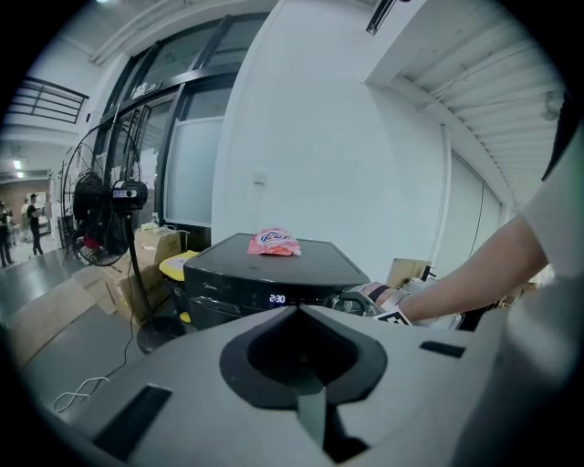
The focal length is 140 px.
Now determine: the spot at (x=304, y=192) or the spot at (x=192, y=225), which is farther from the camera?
The spot at (x=192, y=225).
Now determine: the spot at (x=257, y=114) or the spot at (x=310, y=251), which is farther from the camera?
The spot at (x=257, y=114).
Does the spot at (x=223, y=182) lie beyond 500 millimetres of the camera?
Yes.
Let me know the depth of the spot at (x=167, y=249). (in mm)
1029 millimetres.
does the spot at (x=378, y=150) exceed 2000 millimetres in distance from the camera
No.
